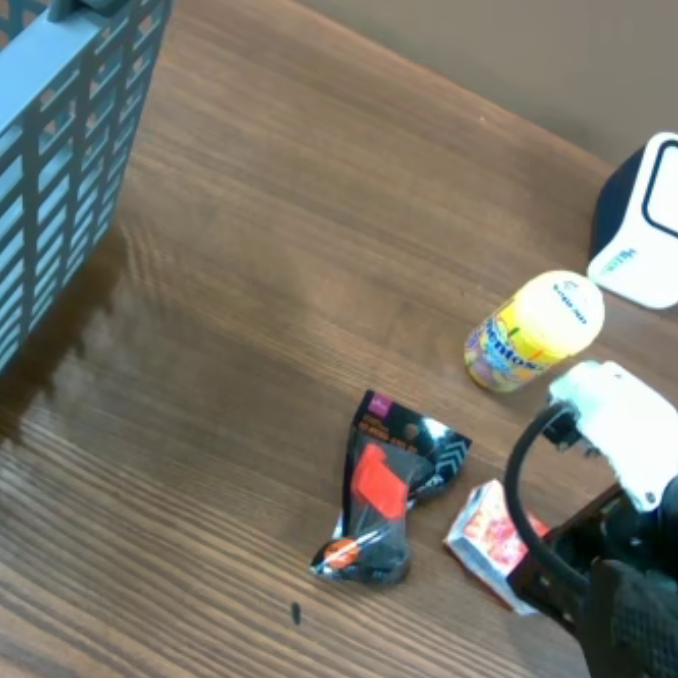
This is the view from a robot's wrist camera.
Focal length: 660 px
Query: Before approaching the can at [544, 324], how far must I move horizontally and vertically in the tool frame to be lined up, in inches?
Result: right 8 in, then down 4 in
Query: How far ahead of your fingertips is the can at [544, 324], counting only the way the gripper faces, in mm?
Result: 334 mm
